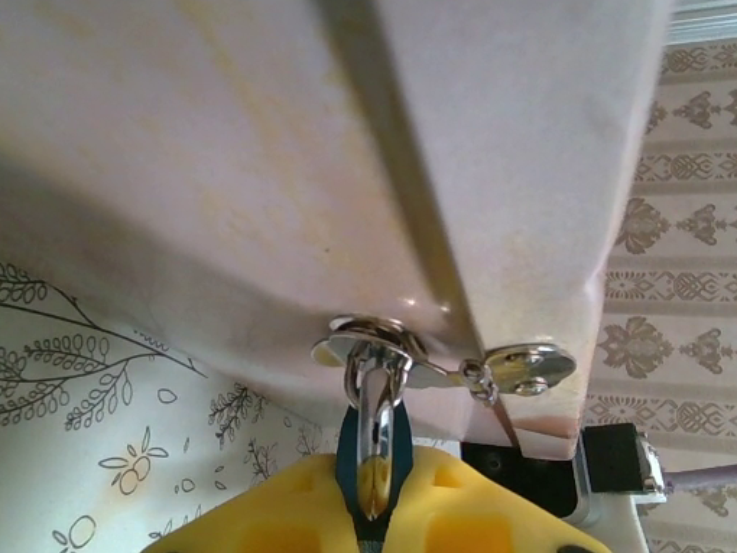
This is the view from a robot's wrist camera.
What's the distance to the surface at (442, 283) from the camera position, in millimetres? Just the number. 74
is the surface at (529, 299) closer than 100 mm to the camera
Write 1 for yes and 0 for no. 1
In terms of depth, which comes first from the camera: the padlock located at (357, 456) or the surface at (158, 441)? padlock located at (357, 456)
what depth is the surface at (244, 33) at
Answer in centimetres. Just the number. 4.3
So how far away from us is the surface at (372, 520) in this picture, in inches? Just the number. 2.9
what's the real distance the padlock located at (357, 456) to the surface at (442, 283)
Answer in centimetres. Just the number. 2.7
